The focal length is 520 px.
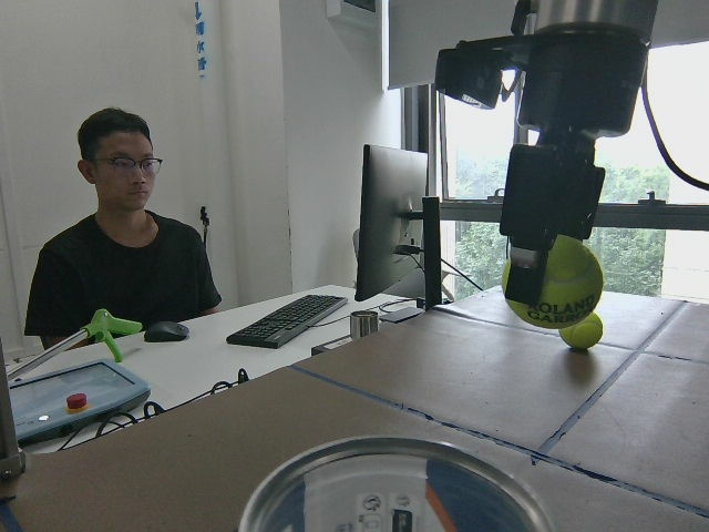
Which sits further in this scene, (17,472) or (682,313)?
(682,313)

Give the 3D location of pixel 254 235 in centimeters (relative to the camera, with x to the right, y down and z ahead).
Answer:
(-51.5, -17.2, 263.5)

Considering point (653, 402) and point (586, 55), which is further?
point (653, 402)

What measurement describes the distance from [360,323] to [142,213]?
2.686ft

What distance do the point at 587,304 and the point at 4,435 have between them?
0.539m

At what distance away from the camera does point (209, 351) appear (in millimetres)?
1180

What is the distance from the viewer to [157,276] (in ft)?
4.815

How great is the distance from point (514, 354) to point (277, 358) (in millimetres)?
520

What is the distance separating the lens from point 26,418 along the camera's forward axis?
813 mm

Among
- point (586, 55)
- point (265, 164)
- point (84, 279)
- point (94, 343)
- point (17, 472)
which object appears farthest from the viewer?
point (265, 164)

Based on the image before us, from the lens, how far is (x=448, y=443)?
0.546 meters

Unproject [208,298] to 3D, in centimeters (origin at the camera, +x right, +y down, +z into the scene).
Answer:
(-45.8, 9.3, 161.6)

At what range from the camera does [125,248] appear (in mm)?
1423

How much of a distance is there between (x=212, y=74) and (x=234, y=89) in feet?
0.415

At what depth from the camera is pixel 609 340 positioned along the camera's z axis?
0.887 metres

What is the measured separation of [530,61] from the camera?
0.325 metres

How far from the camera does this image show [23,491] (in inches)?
19.39

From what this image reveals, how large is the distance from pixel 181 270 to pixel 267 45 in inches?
52.68

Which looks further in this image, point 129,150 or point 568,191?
point 129,150

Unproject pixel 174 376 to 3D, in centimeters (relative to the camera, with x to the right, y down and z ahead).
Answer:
(-36.4, 21.6, 103.9)

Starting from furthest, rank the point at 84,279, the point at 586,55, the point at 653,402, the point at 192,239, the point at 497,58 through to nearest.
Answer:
1. the point at 192,239
2. the point at 84,279
3. the point at 653,402
4. the point at 497,58
5. the point at 586,55

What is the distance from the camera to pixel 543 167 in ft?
1.011

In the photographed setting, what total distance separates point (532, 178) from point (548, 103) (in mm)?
47
